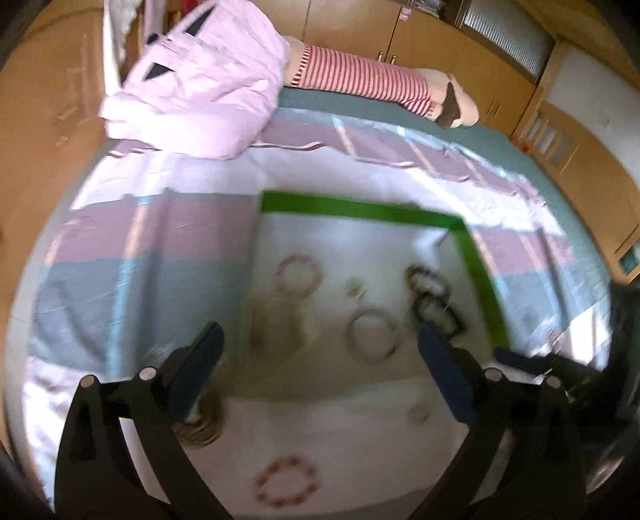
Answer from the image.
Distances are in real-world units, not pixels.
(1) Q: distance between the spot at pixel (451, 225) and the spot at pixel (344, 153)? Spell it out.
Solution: twenty-seven centimetres
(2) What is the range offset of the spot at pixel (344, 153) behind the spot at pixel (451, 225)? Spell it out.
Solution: sixteen centimetres
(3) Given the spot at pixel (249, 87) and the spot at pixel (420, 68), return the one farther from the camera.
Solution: the spot at pixel (420, 68)
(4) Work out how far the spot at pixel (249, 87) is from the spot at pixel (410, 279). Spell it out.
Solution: forty-nine centimetres
